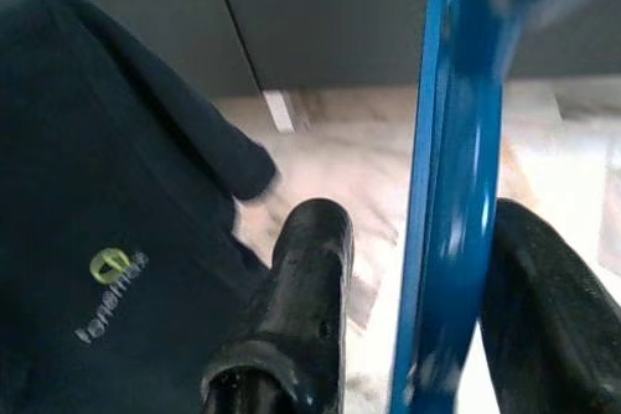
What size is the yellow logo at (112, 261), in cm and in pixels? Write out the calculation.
Actual size ~ 2.3 cm
Edges: (95, 279), (122, 252)
Size in pixels = sqrt((122 - 95)**2 + (279 - 252)**2) = 38 px
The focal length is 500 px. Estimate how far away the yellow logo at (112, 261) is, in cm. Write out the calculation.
Distance = focal length * actual size / size in pixels = 500 * 2.3 / 38 = 30.3 cm
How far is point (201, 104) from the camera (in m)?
0.34
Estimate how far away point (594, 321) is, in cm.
6.2
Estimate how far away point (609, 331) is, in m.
0.06
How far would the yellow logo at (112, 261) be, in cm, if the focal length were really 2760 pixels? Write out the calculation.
Distance = focal length * actual size / size in pixels = 2760 * 2.3 / 38 = 167.1 cm
